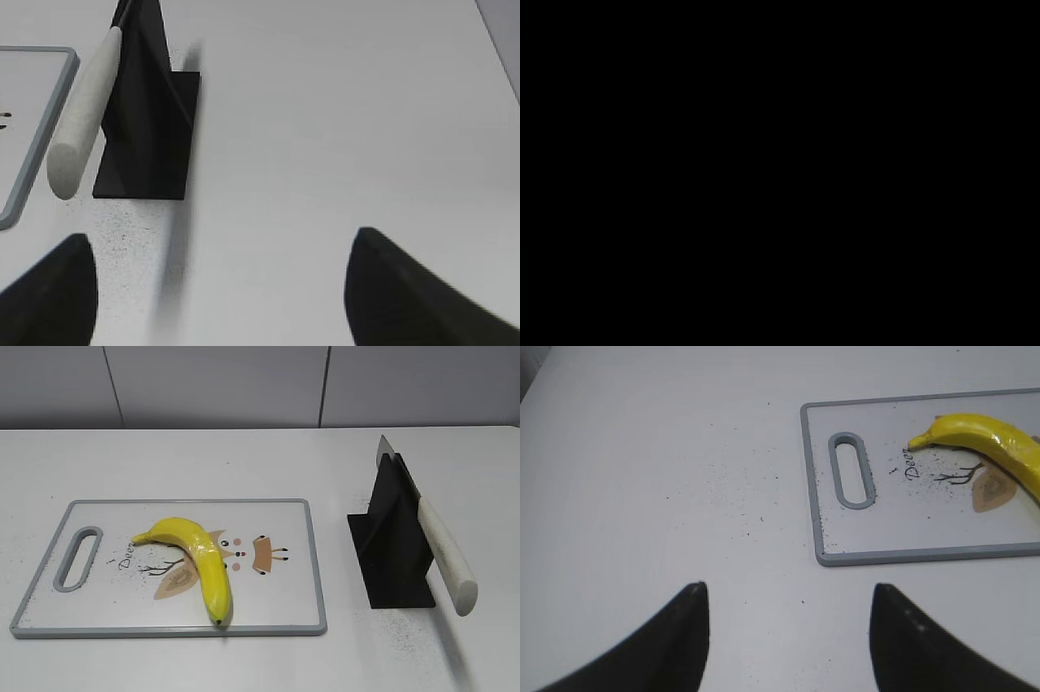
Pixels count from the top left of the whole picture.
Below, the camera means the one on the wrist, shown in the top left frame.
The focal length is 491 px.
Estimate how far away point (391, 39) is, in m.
0.520
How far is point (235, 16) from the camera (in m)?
0.556
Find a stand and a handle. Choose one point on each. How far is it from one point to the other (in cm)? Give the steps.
Stand: at (146, 116), depth: about 39.6 cm
Handle: at (87, 112), depth: about 27.6 cm
Difference in the image plane: about 1.7 cm
Depth difference = 39.6 - 27.6 = 12.0 cm
Distance = sqrt(difference in the image plane^2 + depth difference^2) = sqrt(1.7^2 + 12.0^2) = 12.1 cm
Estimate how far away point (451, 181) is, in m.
0.410
